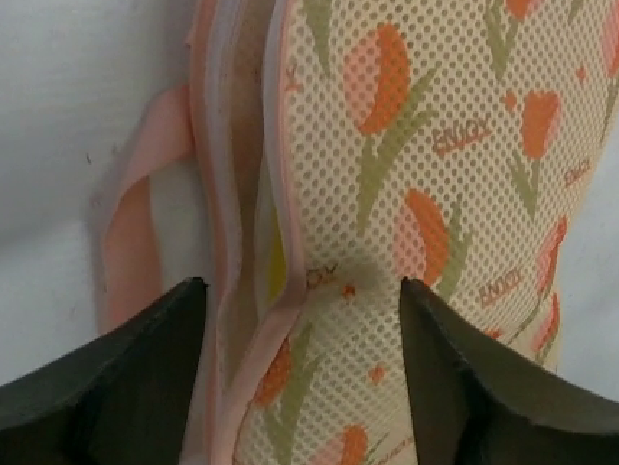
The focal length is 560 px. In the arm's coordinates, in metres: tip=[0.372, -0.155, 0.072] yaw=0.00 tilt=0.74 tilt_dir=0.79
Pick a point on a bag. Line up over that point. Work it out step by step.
Bag: pixel (416, 25)
Going straight down, the gripper lands at: (309, 280)
Error right in the picture ≈ 0.036 m
Error up in the picture ≈ 0.064 m
Picture right, in the arm's axes = (cos(yaw), sin(yaw)) = (cos(0.00), sin(0.00)) = (1.000, 0.000)
Picture up, in the arm's axes = (-sin(yaw), cos(yaw)) = (0.000, 1.000)
Move = error right × picture right + error up × picture up = 0.036 × (1.000, 0.000) + 0.064 × (0.000, 1.000) = (0.036, 0.064) m
Target = tip + move = (0.372, -0.155) + (0.036, 0.064) = (0.408, -0.091) m
Distance to move = √(0.036² + 0.064²) = 0.073 m
Already lined up (within 0.02 m)? 0.073 ≥ 0.02, so no
